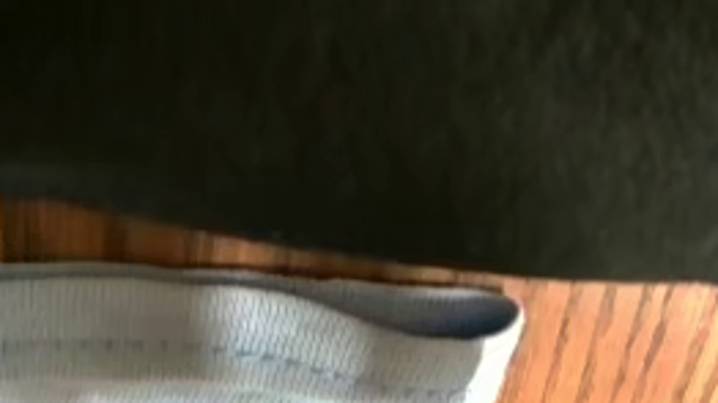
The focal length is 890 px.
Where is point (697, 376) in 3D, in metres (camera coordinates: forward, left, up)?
(0.129, -0.047, -0.024)

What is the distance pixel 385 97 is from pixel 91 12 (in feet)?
0.077

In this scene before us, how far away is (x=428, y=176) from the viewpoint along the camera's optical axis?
67 mm

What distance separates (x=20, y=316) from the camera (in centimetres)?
10.1

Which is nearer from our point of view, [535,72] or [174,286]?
[535,72]

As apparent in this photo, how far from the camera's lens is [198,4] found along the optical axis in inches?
2.58

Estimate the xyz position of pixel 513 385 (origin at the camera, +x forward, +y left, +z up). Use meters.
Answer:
(0.124, -0.021, -0.025)

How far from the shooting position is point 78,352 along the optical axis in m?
0.104

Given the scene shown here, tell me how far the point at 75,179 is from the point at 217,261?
0.034m

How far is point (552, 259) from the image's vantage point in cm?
6.9

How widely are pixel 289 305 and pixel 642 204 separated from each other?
5.1 cm

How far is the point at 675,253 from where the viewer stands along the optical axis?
69 millimetres

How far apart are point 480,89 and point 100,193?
0.104 ft

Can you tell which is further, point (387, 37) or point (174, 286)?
point (174, 286)

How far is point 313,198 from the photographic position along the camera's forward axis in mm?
68

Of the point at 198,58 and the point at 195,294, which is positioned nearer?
the point at 198,58

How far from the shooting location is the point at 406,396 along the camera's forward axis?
0.380ft

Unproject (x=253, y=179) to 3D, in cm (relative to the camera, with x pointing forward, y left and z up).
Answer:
(6.8, 0.8, 0.2)

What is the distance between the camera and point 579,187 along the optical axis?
0.066 meters
